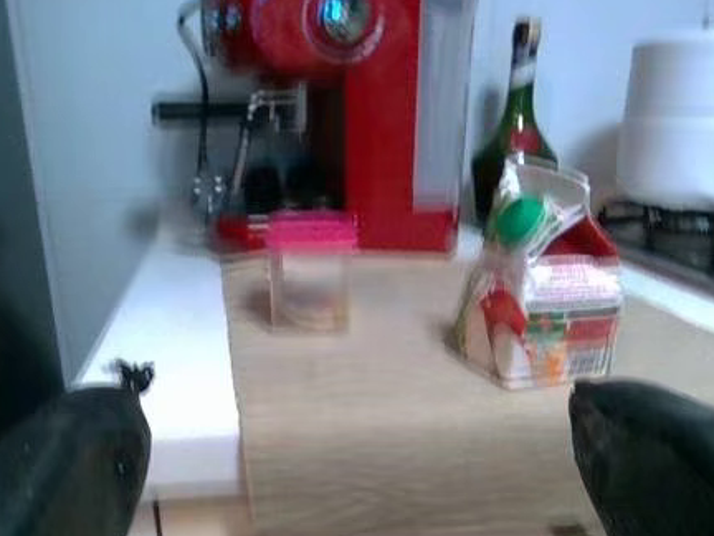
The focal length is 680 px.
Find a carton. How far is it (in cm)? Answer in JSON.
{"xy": [537, 303], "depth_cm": 35.4}
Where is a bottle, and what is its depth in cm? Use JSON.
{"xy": [518, 95], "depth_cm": 76.5}
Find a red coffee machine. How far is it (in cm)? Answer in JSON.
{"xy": [341, 101], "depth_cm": 64.5}
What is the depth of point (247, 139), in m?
0.755
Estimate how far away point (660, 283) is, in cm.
60.3
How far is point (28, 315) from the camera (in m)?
0.820
